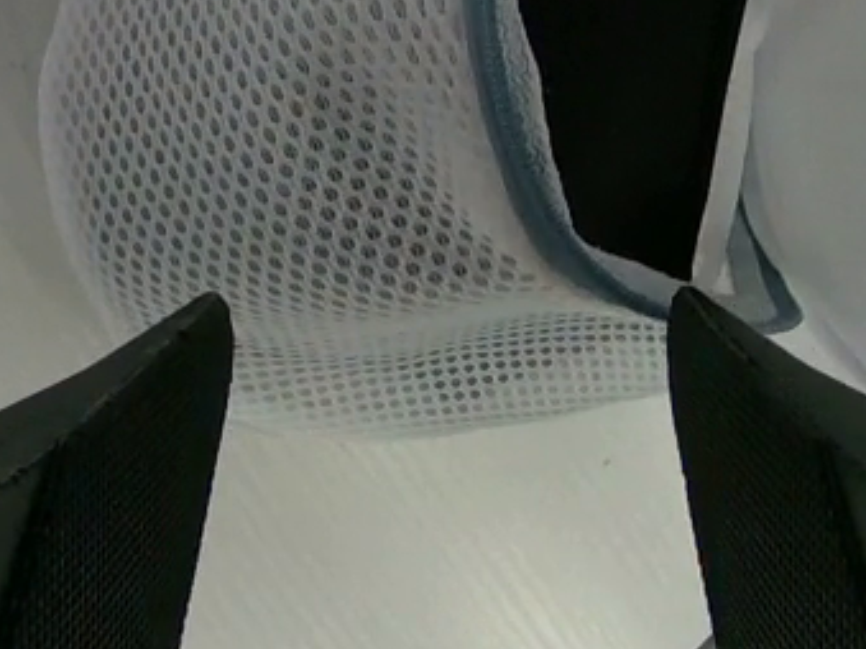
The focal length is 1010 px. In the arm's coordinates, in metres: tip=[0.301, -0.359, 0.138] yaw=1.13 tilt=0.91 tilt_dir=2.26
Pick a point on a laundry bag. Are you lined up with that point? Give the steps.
Laundry bag: pixel (289, 93)
Where the gripper would land if it went straight down: (404, 301)
Error right in the picture ≈ -0.016 m
Error up in the picture ≈ 0.032 m
Picture right, in the arm's axes = (cos(yaw), sin(yaw)) = (cos(1.13), sin(1.13)) = (0.427, 0.904)
Picture up, in the arm's axes = (-sin(yaw), cos(yaw)) = (-0.904, 0.427)
Move = error right × picture right + error up × picture up = -0.016 × (0.427, 0.904) + 0.032 × (-0.904, 0.427) = (-0.036, -0.001) m
Target = tip + move = (0.301, -0.359) + (-0.036, -0.001) = (0.265, -0.360) m
Length of the move = √((-0.036)² + (-0.001)²) = 0.036 m
Lined up (within 0.02 m)? 0.036 ≥ 0.02, so no
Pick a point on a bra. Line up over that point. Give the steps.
Bra: pixel (637, 3)
Where the gripper would land if it went straight down: (404, 301)
Error right in the picture ≈ 0.064 m
Error up in the picture ≈ 0.051 m
Picture right, in the arm's axes = (cos(yaw), sin(yaw)) = (cos(1.13), sin(1.13)) = (0.427, 0.904)
Picture up, in the arm's axes = (-sin(yaw), cos(yaw)) = (-0.904, 0.427)
Move = error right × picture right + error up × picture up = 0.064 × (0.427, 0.904) + 0.051 × (-0.904, 0.427) = (-0.019, 0.080) m
Target = tip + move = (0.301, -0.359) + (-0.019, 0.080) = (0.282, -0.279) m
Length of the move = √((-0.019)² + 0.080²) = 0.082 m
Lined up already (within 0.02 m)? 0.082 ≥ 0.02, so no
